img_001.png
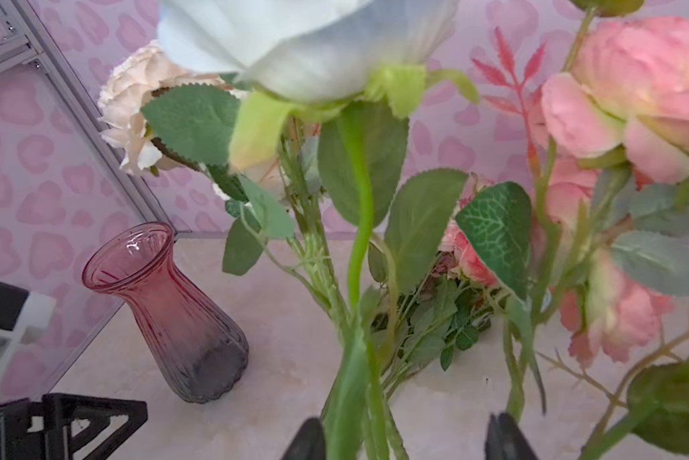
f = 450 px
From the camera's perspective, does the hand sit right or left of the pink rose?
Left.
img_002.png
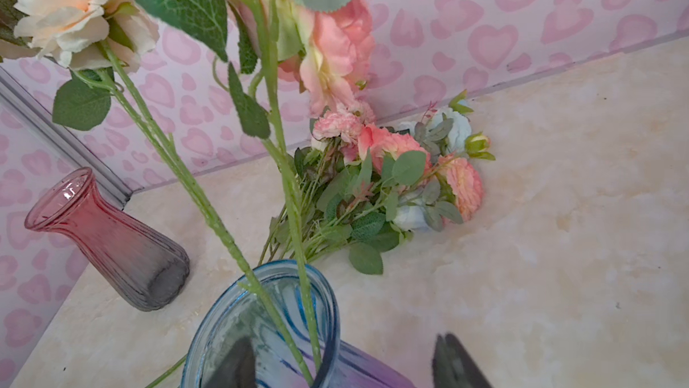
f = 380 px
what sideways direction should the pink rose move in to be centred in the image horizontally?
Left.
